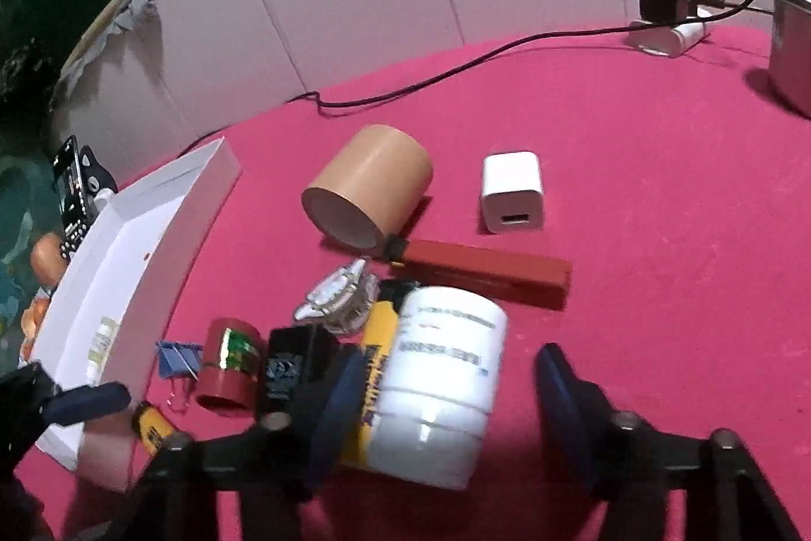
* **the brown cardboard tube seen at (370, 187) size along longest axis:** 6.6 centimetres
